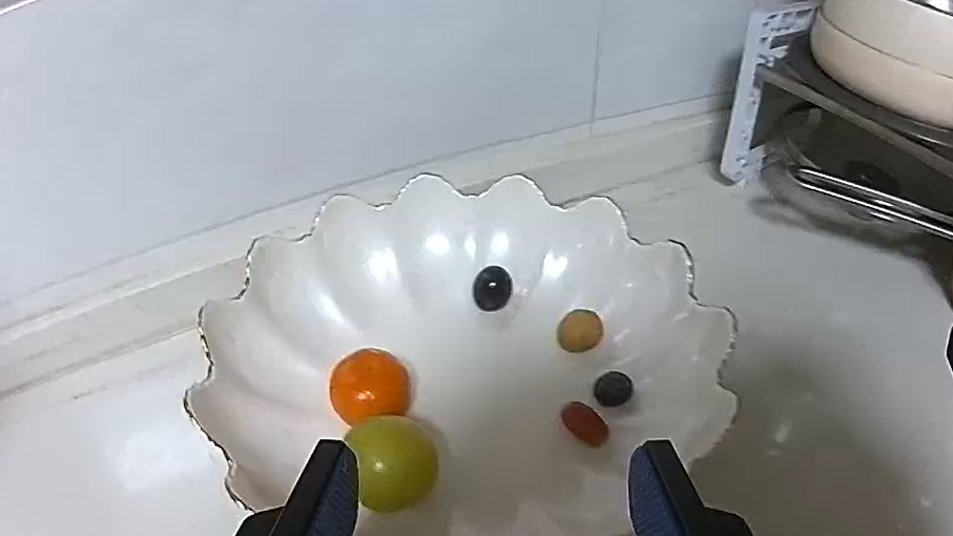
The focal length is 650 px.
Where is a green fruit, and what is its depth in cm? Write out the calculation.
Pixel: (397, 455)
Endpoints: (382, 415), (406, 507)
Size in the image = √((406 - 382)² + (507 - 415)²) = 95 px
Actual size ≈ 4.5 cm
Depth = focal length · actual size / size in the image = 650 · 4.5 / 95 = 30.8 cm
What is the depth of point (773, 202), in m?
0.544
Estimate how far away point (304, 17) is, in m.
0.357
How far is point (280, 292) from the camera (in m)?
0.379
